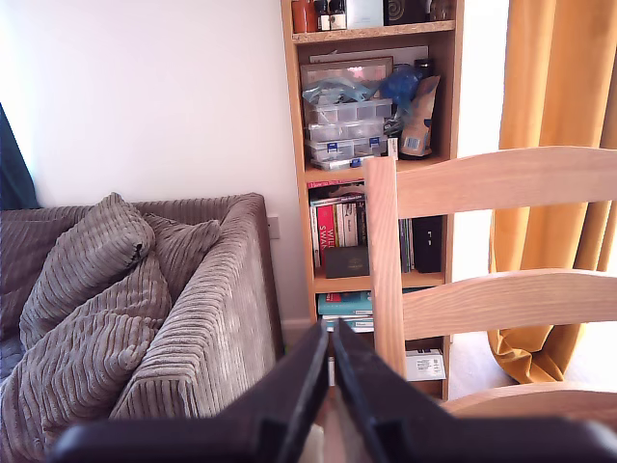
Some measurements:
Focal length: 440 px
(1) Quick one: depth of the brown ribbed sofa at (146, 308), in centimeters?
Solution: The depth is 86.8 centimeters.
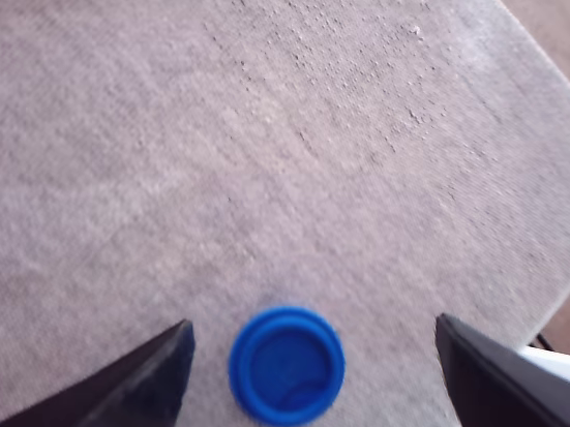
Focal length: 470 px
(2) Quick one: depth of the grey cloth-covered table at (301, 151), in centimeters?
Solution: The depth is 20.8 centimeters.
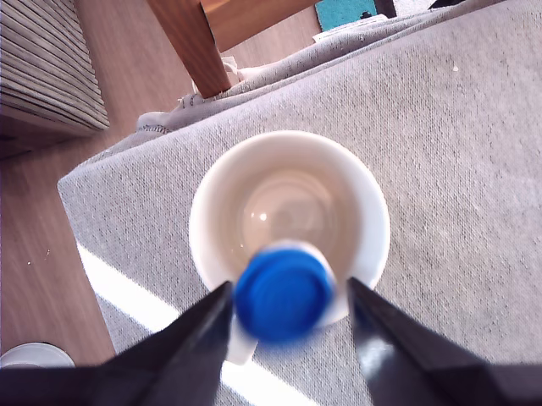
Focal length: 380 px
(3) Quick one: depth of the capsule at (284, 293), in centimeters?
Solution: The depth is 12.1 centimeters.
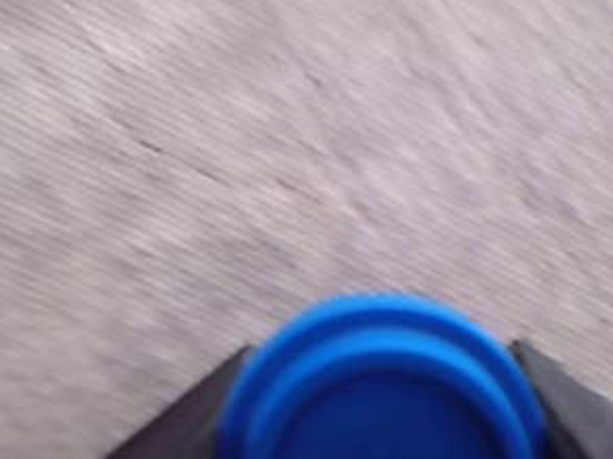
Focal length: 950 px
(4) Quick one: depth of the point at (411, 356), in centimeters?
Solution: The depth is 9.8 centimeters.
